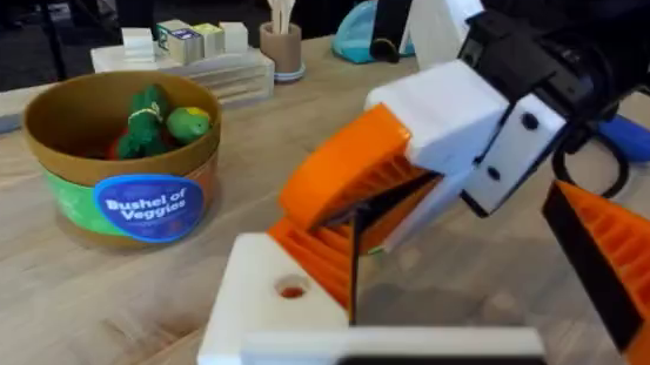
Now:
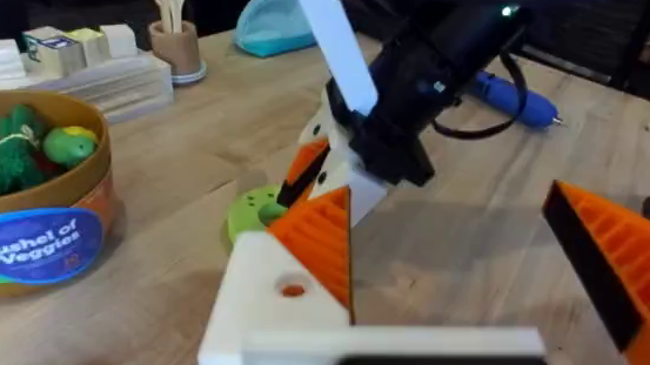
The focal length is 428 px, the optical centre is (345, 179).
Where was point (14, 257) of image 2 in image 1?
[133, 214]
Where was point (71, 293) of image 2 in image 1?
[170, 254]
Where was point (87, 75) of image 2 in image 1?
[203, 65]
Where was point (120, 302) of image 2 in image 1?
[210, 269]
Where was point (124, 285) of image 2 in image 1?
[214, 255]
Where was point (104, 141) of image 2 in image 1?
[216, 123]
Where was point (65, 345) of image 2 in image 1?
[161, 298]
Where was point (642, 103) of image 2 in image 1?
out of view
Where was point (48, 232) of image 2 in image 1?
[162, 197]
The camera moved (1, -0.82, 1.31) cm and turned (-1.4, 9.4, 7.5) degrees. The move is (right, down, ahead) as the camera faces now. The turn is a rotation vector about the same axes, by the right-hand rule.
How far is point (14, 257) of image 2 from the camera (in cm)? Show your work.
Match in image 1: (133, 214)
Lens distortion: small
With the camera's turn undone = (133, 214) rotated by (1.4, -9.4, -7.5) degrees = (44, 242)
Disparity in x = 44 - 14 = 30 px
Pixels from centre = 44 - 345 = -301 px
Depth = (focal length × move right - pixels from centre × move ahead) / disparity = (428 × 1 - (-301) × 1.31) / 30 = (428 - (-394.31)) / 30 = 822.31 / 30 = 27.4 cm
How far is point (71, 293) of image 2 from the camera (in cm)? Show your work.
Match in image 1: (170, 254)
Lens distortion: small
With the camera's turn undone = (170, 254) rotated by (1.4, -9.4, -7.5) degrees = (95, 278)
Disparity in x = 95 - 71 = 24 px
Pixels from centre = 95 - 345 = -250 px
Depth = (focal length × move right - pixels from centre × move ahead) / disparity = (428 × 1 - (-250) × 1.31) / 24 = (428 - (-327.5)) / 24 = 755.5 / 24 = 31.5 cm
